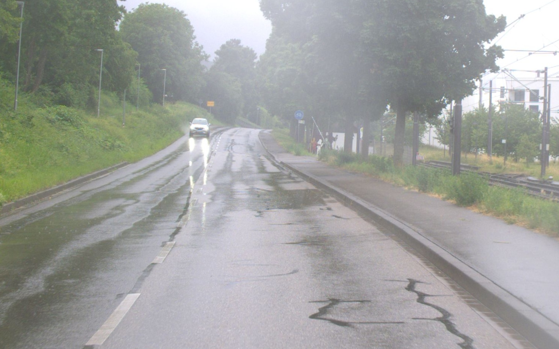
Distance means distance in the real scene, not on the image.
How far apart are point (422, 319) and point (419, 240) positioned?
22.5 ft

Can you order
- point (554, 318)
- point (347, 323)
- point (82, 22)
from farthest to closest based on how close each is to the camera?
point (82, 22) → point (347, 323) → point (554, 318)

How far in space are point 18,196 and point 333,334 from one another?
632 inches

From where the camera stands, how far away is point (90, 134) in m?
54.6

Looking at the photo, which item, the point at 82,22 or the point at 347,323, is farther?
the point at 82,22

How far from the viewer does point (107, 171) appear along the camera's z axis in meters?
42.9

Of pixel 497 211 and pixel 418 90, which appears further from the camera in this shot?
pixel 418 90

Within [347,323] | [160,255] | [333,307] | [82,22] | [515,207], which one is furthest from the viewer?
[82,22]

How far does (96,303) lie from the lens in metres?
11.8

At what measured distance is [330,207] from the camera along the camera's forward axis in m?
27.5

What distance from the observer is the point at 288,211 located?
1024 inches

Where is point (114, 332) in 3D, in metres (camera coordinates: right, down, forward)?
(-1.26, 1.20, 10.00)

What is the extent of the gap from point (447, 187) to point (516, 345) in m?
21.5

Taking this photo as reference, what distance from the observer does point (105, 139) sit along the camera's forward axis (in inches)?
2239

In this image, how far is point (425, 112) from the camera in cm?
4373

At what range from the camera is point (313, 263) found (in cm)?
1559

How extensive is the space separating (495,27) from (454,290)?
30.2m

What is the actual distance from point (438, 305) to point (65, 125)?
42269 mm

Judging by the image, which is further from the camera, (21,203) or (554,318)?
(21,203)

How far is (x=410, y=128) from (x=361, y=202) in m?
16.5

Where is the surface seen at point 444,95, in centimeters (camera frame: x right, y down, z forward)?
(550, -263, 4323)

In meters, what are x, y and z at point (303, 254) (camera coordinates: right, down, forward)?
(0.30, 1.02, 16.67)

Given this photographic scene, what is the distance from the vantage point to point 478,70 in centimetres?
4269
